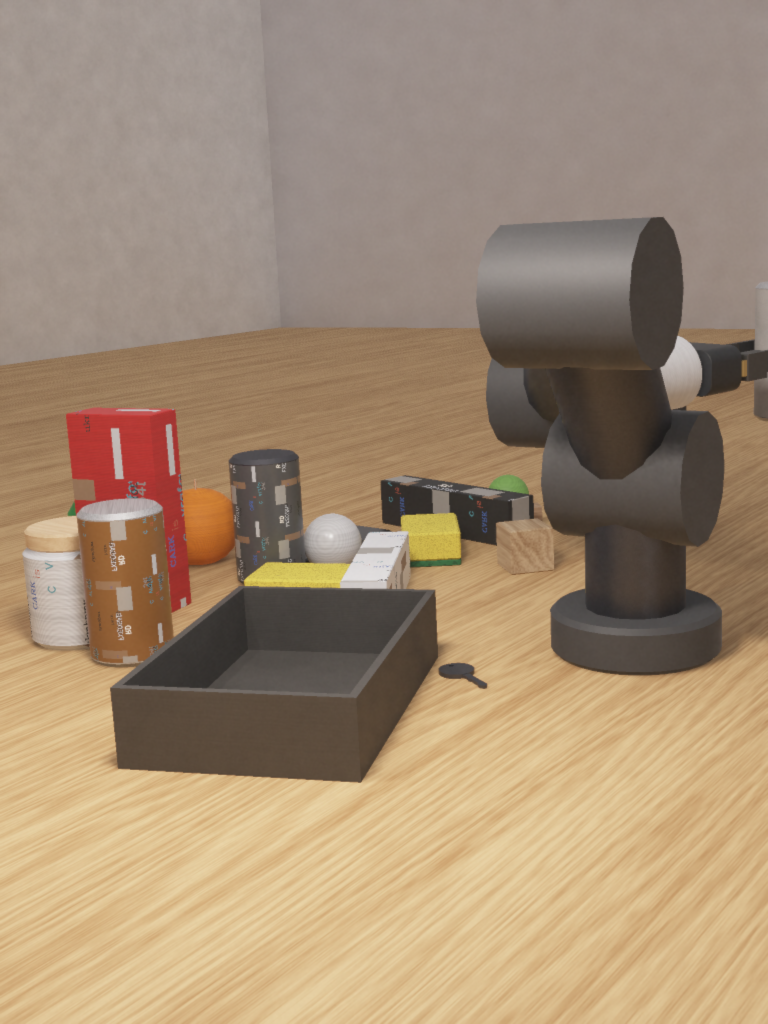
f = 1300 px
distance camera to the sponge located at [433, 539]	125.4 centimetres.
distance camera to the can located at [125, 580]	98.8 centimetres.
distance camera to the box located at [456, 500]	136.2 centimetres.
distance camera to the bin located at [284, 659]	99.7 centimetres.
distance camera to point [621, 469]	91.0 centimetres.
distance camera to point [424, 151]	417.9 centimetres.
